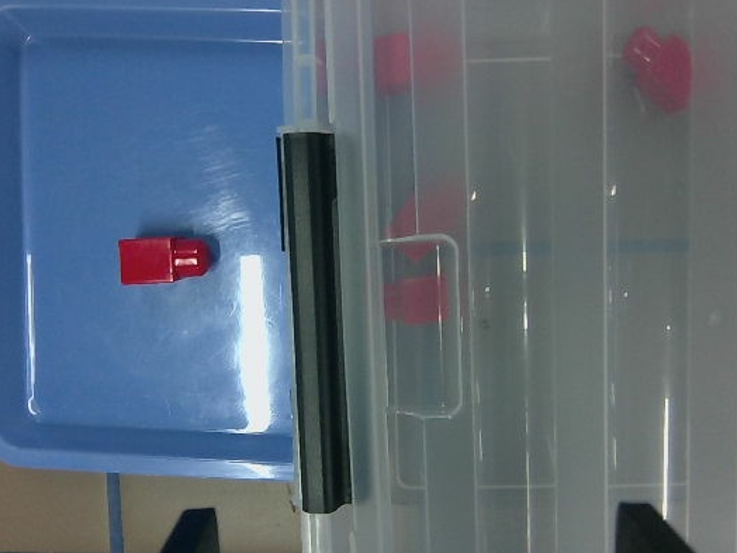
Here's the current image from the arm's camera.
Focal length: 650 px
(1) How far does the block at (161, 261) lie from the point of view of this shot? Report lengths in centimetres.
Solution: Estimated at 44.3 cm.
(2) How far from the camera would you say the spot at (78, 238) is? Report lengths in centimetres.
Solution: Roughly 46.8 cm.
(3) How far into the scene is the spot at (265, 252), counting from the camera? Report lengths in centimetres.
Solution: 46.4 cm from the camera.
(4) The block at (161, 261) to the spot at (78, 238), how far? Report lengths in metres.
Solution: About 0.074 m, straight-line.
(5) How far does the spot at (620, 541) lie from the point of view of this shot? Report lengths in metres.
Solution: Estimated at 0.143 m.
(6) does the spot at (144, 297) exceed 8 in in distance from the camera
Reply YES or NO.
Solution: YES.
